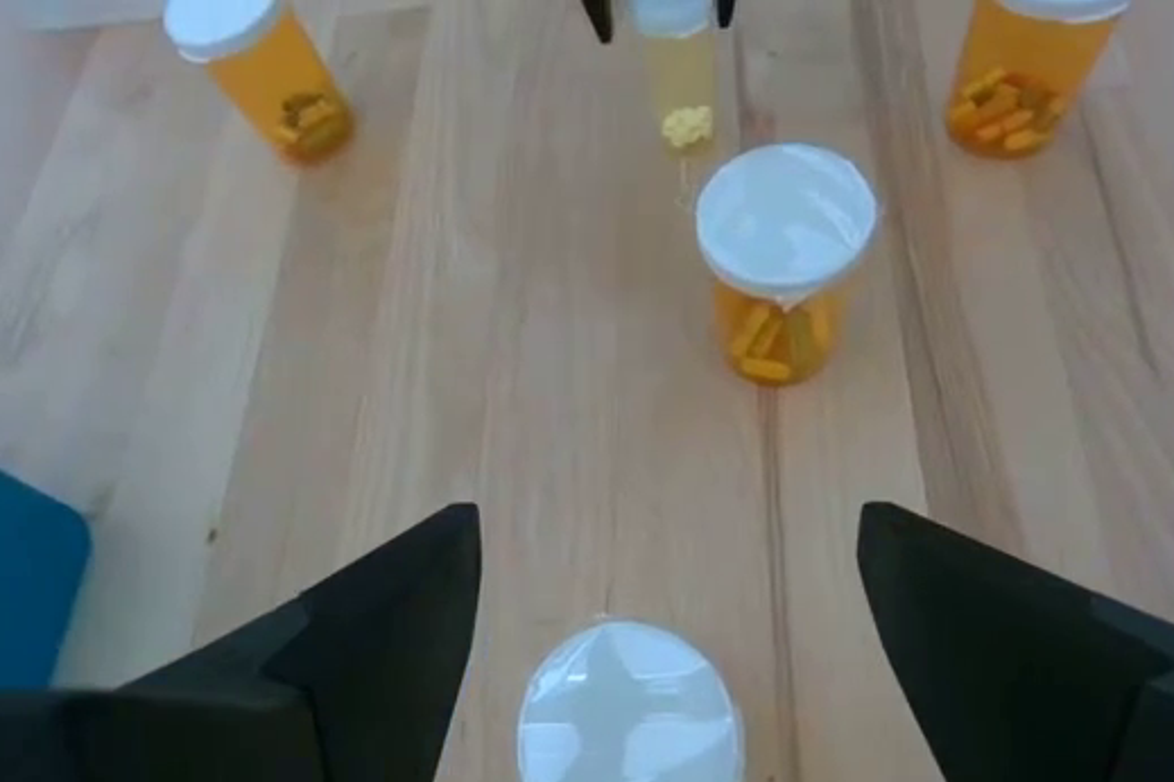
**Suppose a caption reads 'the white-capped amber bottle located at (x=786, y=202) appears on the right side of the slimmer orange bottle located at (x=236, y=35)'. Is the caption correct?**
yes

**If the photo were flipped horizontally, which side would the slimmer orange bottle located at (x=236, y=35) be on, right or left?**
right

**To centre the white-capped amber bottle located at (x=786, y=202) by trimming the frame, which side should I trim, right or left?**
left

